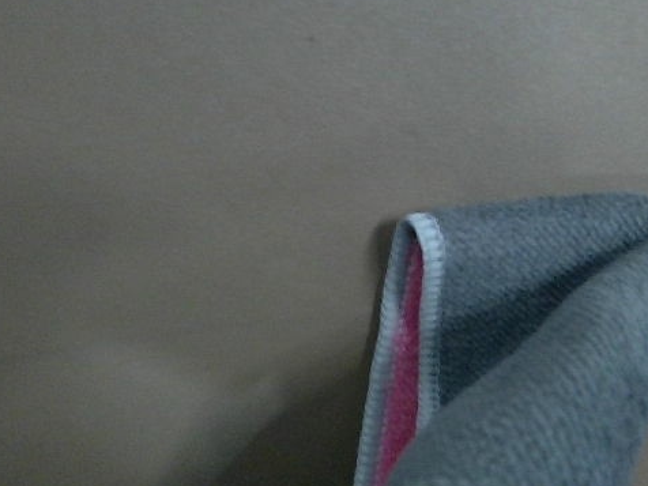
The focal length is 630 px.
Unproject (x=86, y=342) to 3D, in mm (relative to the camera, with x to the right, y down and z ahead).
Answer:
(-59, 24, 160)

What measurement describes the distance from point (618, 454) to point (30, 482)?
0.144m

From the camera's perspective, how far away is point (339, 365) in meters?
0.171

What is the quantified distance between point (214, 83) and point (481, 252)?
7.6cm

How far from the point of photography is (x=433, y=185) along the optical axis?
158 millimetres

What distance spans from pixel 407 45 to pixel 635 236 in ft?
0.240

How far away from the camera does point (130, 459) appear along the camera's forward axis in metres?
0.171

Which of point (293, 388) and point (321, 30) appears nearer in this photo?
point (321, 30)

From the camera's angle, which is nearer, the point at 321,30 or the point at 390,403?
the point at 321,30

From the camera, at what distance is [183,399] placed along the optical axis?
16.8 centimetres

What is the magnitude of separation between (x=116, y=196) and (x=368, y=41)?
6.9cm

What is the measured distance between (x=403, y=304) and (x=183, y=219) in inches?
2.35

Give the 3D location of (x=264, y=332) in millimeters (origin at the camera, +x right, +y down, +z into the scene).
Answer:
(-15, 23, 165)

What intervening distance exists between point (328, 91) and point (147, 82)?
0.041m

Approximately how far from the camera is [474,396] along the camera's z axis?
0.105 meters

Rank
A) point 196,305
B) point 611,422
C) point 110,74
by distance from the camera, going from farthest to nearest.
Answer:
point 196,305, point 110,74, point 611,422

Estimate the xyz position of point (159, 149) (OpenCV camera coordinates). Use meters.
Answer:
(-0.038, -0.022, 0.147)

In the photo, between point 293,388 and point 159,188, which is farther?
point 293,388

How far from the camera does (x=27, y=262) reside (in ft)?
0.498

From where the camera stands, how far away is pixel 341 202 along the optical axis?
0.156 metres

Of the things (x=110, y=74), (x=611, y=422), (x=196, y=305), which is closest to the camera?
(x=611, y=422)

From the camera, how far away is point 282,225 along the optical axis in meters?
0.156

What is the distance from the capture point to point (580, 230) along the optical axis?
15.4cm
